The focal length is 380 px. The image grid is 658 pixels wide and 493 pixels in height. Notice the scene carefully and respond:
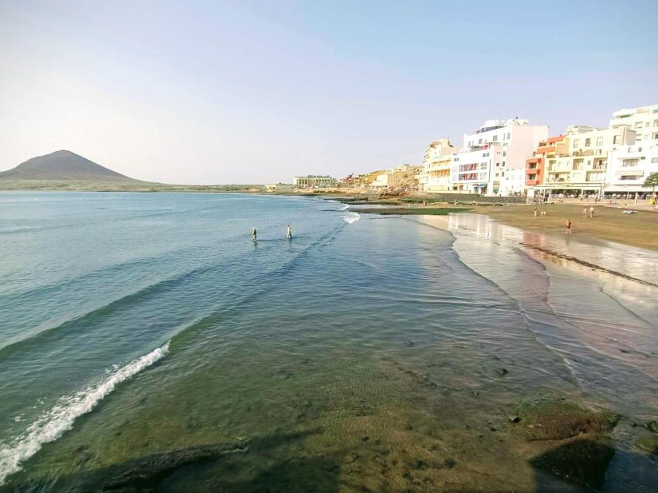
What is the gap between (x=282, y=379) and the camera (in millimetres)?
10606

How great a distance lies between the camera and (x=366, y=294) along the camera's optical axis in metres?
18.9

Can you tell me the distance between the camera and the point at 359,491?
6399mm

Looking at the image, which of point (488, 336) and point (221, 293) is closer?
point (488, 336)

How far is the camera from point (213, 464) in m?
7.28

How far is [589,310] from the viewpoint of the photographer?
49.3ft

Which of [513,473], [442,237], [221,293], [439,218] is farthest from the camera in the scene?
[439,218]

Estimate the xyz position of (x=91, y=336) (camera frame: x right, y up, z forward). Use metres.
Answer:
(-8.85, -3.37, 14.48)

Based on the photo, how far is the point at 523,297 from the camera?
681 inches

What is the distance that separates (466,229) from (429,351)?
37802 mm

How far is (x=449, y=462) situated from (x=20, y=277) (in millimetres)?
27353

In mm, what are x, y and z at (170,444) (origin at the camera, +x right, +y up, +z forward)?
(-3266, -4107, 7927)

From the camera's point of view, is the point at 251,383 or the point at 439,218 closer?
the point at 251,383

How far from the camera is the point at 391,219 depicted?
6359 centimetres

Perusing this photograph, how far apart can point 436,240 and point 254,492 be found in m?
34.2

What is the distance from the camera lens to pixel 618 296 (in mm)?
16769

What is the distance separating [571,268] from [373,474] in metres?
21.4

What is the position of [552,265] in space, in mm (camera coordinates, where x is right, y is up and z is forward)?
(14386, -1266, 23574)

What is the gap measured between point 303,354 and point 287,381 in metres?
1.75

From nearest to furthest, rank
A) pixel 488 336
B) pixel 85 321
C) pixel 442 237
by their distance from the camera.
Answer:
pixel 488 336
pixel 85 321
pixel 442 237

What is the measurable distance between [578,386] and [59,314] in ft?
64.7

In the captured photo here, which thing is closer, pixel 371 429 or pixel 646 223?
pixel 371 429

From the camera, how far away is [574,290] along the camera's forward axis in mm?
17907
